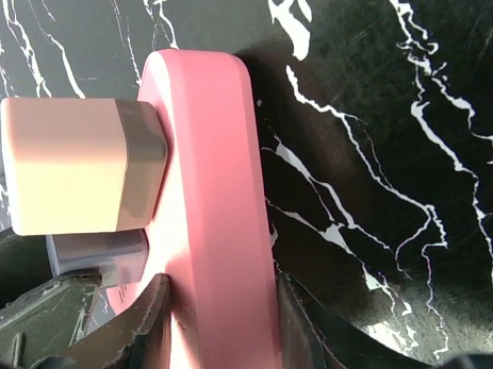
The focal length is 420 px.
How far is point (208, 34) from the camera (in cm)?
15.6
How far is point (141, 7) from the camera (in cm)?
17.7
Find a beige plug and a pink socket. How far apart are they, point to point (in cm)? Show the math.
Beige plug: pixel (84, 160), depth ≈ 11.9 cm
Pink socket: pixel (207, 230), depth ≈ 12.7 cm
Difference in the image plane ≈ 4.0 cm
Depth difference = 12.7 - 11.9 = 0.8 cm
Distance = √(difference in the image plane² + depth difference²) = √(4.0² + 0.8²) = 4.1 cm
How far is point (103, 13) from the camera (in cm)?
19.7
